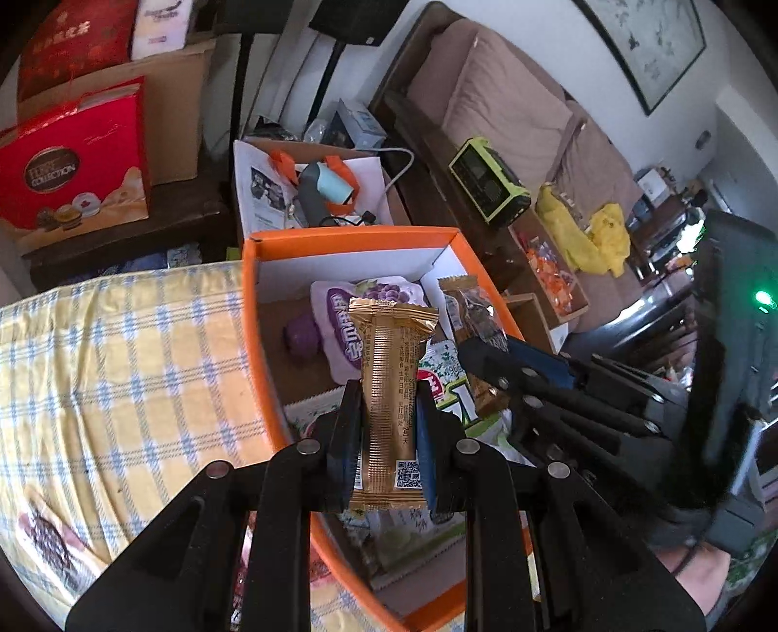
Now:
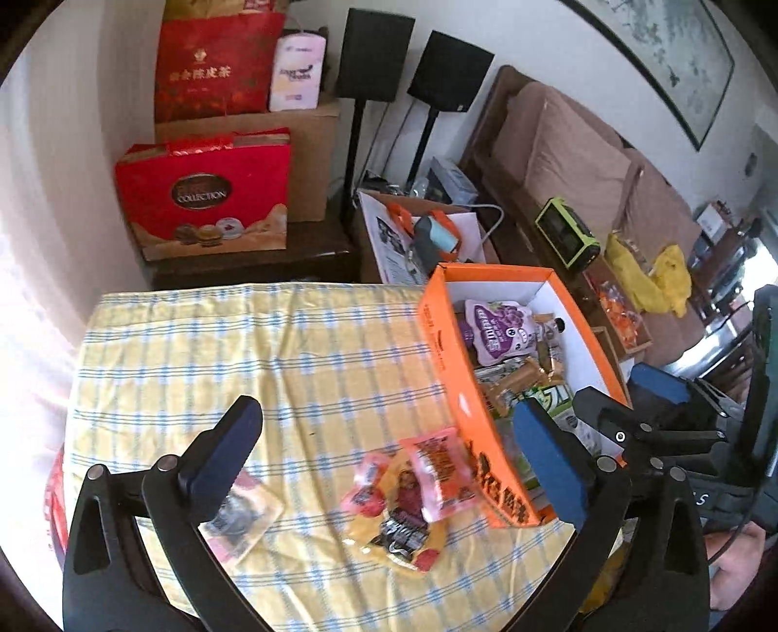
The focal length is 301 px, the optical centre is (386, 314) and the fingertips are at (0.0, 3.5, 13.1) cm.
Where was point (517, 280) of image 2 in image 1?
[401, 247]
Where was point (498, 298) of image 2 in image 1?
[371, 274]
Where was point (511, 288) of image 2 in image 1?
[392, 258]
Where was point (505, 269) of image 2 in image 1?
[382, 233]
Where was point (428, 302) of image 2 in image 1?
[244, 291]
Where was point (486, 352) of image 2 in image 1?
[345, 361]
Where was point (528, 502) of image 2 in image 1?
[379, 610]
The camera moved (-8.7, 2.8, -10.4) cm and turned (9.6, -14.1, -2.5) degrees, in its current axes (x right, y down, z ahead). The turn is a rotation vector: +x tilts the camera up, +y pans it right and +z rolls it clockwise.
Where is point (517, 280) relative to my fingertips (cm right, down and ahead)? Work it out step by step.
Match in image 1: (401, 247)
Lens distortion: too large to triangulate
Estimated depth ≈ 32.8 cm
Right of the camera ≈ 15.4 cm
Down from the camera ≈ -3.9 cm
From the fingertips = (right, down, depth) − fingertips = (15.4, -3.9, 32.8) − (0.0, 3.5, 13.1) = (15.4, -7.4, 19.7) cm
Between the fingers? no
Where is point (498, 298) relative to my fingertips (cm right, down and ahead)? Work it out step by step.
Match in image 1: (371, 274)
Lens distortion: too large to triangulate
Estimated depth ≈ 34.2 cm
Right of the camera ≈ 13.3 cm
Down from the camera ≈ -1.9 cm
From the fingertips = (right, down, depth) − fingertips = (13.3, -1.9, 34.2) − (0.0, 3.5, 13.1) = (13.3, -5.4, 21.1) cm
Between the fingers? no
